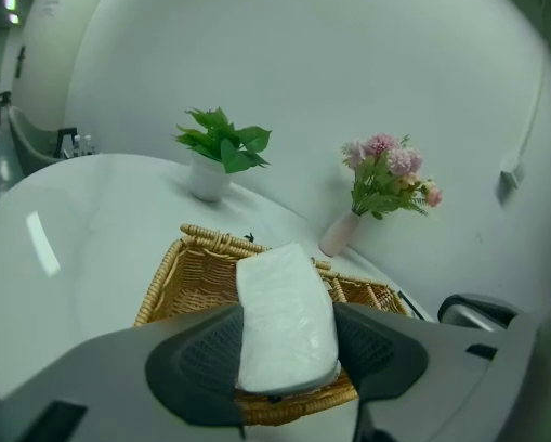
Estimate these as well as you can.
Operator: From the camera's point of view, is the tissue pack @ (285, 308) or the wicker basket @ (172, 275) farther away?
Robot: the wicker basket
Operator: Which sits closer to the camera, the spot at (257, 79) or the spot at (205, 254), in this frame?
Robot: the spot at (205, 254)
Operator: What's the as-the-crow-flies distance from the tissue pack @ (285, 308) to the wicker basket @ (172, 275)?
Robot: roughly 93 mm
